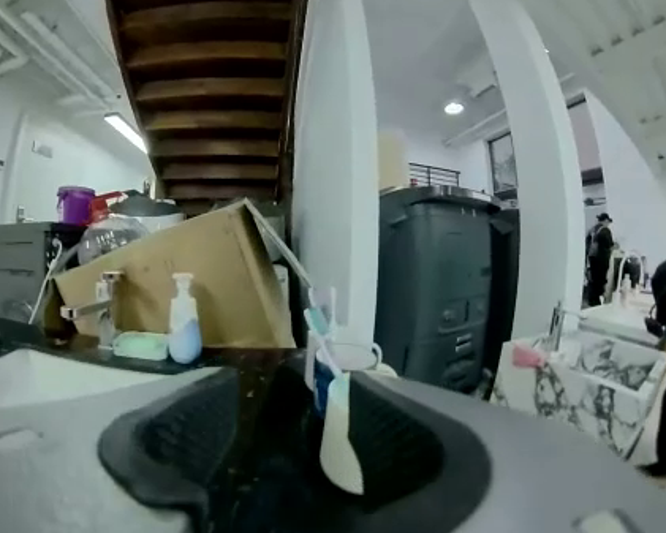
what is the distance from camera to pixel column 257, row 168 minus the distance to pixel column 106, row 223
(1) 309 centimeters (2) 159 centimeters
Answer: (2) 159 centimeters
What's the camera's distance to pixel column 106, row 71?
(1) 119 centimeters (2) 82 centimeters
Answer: (1) 119 centimeters
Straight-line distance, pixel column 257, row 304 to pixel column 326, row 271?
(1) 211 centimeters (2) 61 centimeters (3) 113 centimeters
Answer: (2) 61 centimeters
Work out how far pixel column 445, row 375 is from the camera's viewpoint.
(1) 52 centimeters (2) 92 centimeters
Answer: (2) 92 centimeters
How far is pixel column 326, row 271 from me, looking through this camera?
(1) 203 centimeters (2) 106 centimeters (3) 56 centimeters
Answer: (2) 106 centimeters
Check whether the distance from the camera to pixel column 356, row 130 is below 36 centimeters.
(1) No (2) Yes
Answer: (1) No
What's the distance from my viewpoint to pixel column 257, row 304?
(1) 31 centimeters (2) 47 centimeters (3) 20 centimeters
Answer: (2) 47 centimeters
